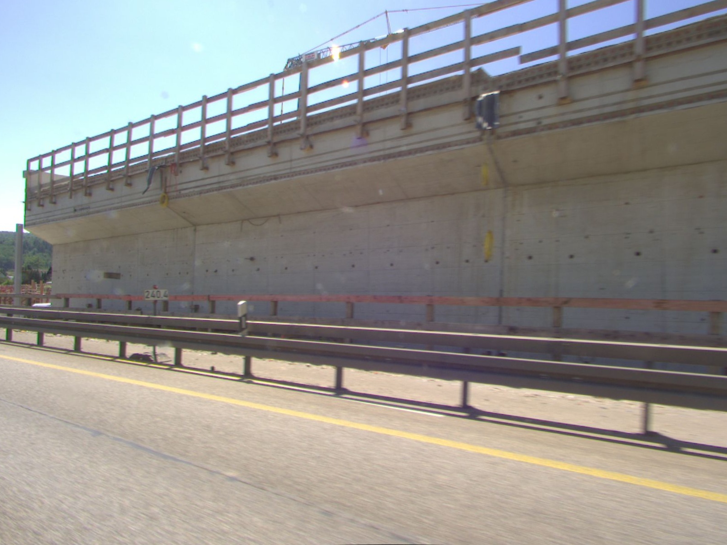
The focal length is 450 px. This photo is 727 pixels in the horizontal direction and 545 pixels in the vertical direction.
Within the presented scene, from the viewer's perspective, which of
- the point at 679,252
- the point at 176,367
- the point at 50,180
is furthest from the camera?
the point at 50,180

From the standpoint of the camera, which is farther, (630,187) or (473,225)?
(473,225)

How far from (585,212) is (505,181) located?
5.44 ft

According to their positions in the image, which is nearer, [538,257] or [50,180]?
[538,257]

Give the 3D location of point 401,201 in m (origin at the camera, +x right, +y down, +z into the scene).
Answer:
(0.92, -1.61, 10.50)

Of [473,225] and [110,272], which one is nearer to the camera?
[473,225]

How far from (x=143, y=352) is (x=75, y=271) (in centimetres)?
1186

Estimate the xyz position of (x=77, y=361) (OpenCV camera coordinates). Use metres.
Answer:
(-5.69, 1.71, 9.22)

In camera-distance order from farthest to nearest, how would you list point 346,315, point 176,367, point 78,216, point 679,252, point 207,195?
point 78,216 > point 207,195 > point 346,315 > point 176,367 > point 679,252

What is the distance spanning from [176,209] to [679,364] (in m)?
13.7

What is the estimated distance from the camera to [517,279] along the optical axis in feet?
29.1

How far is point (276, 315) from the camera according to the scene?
10.6 m

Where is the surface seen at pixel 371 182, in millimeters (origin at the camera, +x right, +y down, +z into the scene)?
(193, -1978, 10253)

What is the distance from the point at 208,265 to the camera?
14.5 m

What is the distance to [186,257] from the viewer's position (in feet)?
50.0

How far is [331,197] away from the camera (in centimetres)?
1126

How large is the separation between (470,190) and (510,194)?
2.91 ft

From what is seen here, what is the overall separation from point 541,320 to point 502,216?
2.18 metres

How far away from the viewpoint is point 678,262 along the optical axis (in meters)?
7.34

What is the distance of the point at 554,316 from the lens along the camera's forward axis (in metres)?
8.46

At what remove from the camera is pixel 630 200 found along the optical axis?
25.5ft

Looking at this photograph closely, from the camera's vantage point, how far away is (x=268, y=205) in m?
12.4

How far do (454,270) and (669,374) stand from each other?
4.53 metres
